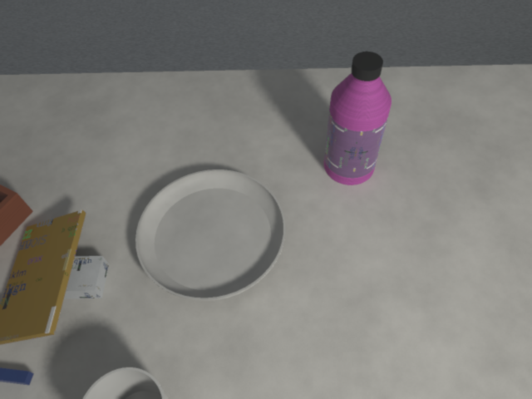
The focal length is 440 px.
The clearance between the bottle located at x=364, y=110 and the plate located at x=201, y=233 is 81 millimetres.
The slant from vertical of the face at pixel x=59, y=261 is 67°.
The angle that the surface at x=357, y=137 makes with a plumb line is 0°.
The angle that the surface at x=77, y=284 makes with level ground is 0°.
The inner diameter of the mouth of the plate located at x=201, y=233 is 166 millimetres.
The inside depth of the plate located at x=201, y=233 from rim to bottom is 16 millimetres.
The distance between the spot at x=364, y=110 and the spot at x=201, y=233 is 229 millimetres.
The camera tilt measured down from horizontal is 56°.
